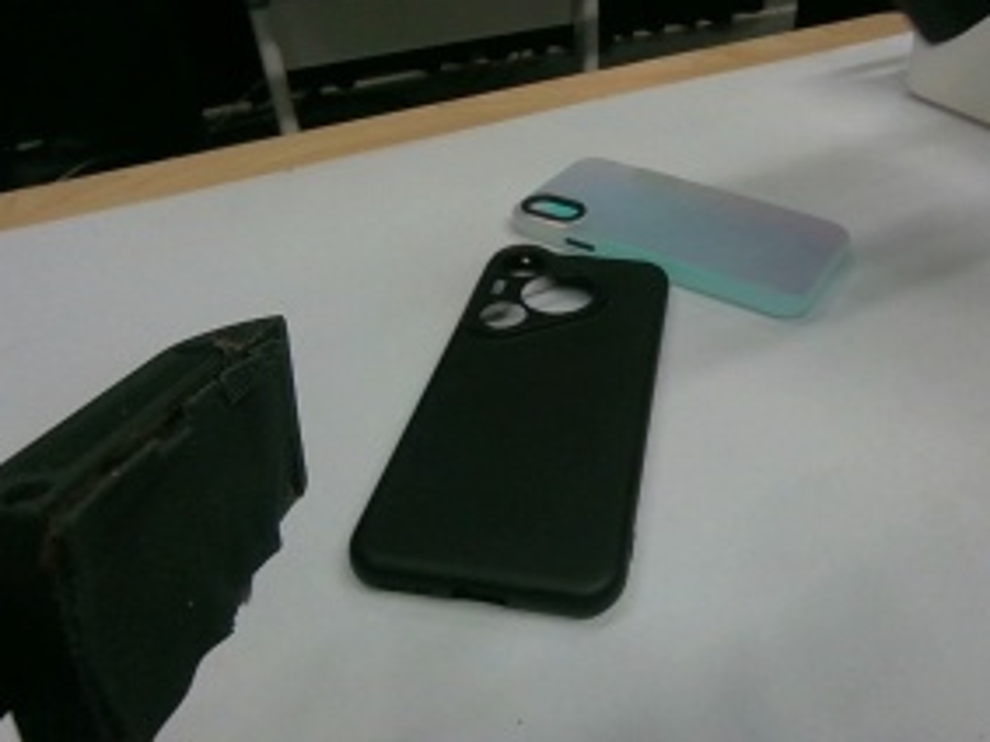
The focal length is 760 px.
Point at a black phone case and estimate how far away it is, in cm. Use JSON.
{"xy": [495, 523], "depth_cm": 21.3}
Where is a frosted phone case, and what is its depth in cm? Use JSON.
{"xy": [739, 246], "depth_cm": 33.1}
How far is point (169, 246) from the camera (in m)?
0.347
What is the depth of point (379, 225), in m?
0.364
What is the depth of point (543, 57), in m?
2.284
